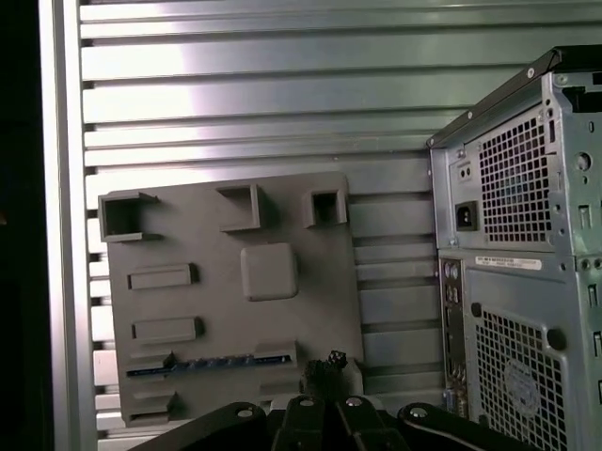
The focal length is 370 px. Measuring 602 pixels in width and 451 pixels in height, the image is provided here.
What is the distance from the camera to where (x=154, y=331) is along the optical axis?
319 millimetres

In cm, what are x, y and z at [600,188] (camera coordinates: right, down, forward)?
(14.4, -2.0, 17.7)

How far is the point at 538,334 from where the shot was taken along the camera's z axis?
0.20 metres

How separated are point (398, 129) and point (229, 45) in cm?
17.6

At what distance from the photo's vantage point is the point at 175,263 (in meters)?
0.33

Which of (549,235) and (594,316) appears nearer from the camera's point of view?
(594,316)

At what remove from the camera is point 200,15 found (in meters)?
0.34

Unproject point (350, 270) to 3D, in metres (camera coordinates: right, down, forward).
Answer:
(0.046, 0.036, 0.337)

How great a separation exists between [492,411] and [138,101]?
0.38 metres

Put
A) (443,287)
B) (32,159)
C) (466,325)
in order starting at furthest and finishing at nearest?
(32,159), (443,287), (466,325)

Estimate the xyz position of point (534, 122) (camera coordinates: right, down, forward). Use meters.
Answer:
(0.135, -0.062, 0.212)

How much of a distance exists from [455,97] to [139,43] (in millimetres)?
300

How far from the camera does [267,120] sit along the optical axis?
0.34 m

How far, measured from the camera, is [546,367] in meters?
0.20

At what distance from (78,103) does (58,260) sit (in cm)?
14.5

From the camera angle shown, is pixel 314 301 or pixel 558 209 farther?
pixel 314 301

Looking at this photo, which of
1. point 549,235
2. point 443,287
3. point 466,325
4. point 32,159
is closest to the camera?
point 549,235

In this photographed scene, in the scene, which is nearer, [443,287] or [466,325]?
[466,325]

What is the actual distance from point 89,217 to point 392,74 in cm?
31.0

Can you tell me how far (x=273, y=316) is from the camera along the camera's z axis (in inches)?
13.05

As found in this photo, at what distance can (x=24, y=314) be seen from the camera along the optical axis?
1.10 meters

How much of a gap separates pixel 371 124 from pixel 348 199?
73 mm

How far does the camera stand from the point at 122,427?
0.33m
